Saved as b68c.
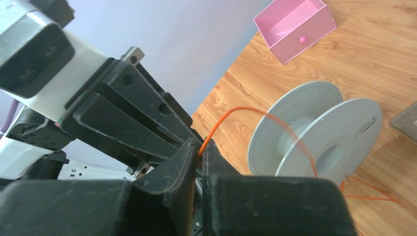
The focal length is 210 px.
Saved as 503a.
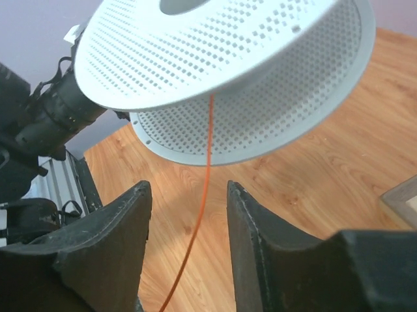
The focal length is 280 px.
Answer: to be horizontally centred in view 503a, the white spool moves left.
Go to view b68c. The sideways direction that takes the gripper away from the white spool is left.
